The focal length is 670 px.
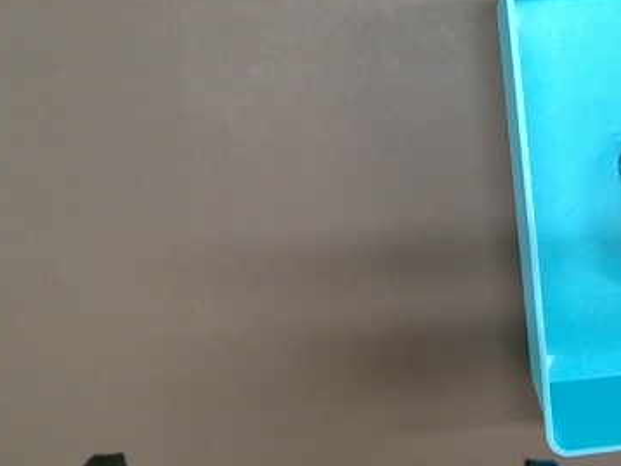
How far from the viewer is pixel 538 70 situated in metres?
0.482

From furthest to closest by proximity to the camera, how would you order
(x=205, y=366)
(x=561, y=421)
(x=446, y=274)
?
1. (x=205, y=366)
2. (x=446, y=274)
3. (x=561, y=421)

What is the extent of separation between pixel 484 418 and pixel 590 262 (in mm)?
150

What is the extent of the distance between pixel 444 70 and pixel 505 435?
0.293 m

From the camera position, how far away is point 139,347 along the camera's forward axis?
21.93 inches

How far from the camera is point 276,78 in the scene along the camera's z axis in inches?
20.00

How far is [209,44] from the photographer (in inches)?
20.10

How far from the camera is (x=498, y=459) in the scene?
20.95 inches

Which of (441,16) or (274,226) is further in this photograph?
(274,226)

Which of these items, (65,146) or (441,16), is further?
(65,146)

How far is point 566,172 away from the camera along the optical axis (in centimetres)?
49.1

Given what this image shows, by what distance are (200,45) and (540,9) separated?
0.253 metres

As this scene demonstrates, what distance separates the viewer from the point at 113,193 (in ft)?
1.770

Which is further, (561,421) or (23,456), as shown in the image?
(23,456)

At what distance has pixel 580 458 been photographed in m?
0.522

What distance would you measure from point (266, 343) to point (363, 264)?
0.102 meters

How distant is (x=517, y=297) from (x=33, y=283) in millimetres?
385

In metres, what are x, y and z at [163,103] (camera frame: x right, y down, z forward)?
(-0.110, -0.099, 0.523)

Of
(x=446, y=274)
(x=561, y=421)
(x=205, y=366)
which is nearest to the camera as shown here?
(x=561, y=421)

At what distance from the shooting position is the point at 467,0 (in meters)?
0.480

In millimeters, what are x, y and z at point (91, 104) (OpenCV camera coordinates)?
(-167, -98, 530)

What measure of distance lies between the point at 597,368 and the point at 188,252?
1.101 ft

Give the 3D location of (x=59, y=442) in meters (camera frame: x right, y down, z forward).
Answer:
(-0.208, 0.176, 0.581)
